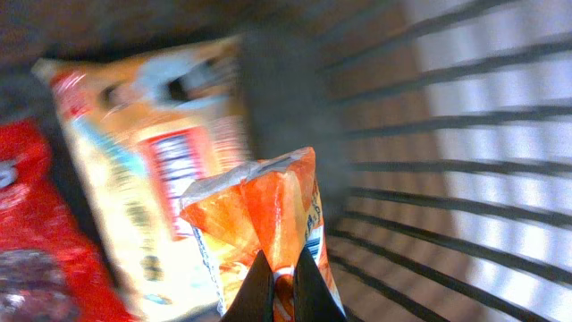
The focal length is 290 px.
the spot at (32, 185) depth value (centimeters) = 17
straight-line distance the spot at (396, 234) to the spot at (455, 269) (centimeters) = 6
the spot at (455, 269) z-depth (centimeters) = 22
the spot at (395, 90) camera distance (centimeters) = 26
